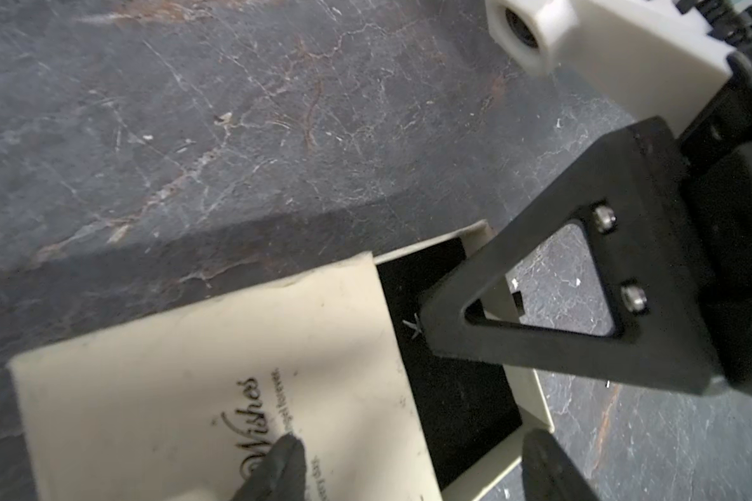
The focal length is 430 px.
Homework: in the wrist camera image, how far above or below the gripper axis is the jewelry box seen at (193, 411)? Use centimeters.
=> up by 1.4
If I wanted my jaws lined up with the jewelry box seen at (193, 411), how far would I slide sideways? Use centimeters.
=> left by 4.6
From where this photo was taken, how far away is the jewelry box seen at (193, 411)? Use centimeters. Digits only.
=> 9.0
